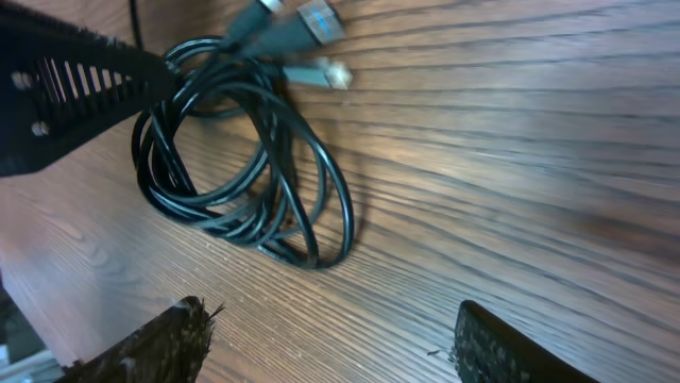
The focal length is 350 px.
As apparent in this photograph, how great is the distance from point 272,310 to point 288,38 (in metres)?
0.15

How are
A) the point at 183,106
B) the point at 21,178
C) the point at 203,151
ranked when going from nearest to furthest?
the point at 183,106
the point at 203,151
the point at 21,178

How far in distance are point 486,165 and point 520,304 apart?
5.3 cm

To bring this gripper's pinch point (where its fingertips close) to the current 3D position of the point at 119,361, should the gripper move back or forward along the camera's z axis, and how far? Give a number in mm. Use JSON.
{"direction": "back", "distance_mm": 36}

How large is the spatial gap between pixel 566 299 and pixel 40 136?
219mm

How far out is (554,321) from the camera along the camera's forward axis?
0.12 meters

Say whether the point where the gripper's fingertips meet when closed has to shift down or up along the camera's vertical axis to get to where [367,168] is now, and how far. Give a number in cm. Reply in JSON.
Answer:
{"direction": "up", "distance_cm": 4.5}

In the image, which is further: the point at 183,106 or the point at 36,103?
the point at 183,106

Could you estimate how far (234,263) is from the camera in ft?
0.74

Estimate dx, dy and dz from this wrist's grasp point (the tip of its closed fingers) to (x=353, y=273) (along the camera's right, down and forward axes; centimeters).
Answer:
(0.8, 0.7, 7.5)

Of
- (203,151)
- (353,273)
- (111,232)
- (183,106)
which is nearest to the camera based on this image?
(353,273)

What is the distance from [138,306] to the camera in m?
0.33

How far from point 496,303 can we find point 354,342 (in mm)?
77

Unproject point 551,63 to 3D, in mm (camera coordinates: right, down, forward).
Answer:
(69, -41, 111)

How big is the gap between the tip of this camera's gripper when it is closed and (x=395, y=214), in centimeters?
6.7

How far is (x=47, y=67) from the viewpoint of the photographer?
14.2cm

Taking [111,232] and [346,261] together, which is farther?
[111,232]

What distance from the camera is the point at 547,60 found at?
0.364ft

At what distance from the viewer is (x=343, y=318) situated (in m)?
0.18

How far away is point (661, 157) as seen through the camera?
9.9 cm

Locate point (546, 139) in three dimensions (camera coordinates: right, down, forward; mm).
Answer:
(70, -17, 114)

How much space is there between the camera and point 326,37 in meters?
0.15

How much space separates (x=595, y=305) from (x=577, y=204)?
3.4cm

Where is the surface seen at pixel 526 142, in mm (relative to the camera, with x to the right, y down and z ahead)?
(65, -16, 118)

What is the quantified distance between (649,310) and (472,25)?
0.11 meters

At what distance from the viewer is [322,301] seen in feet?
0.61
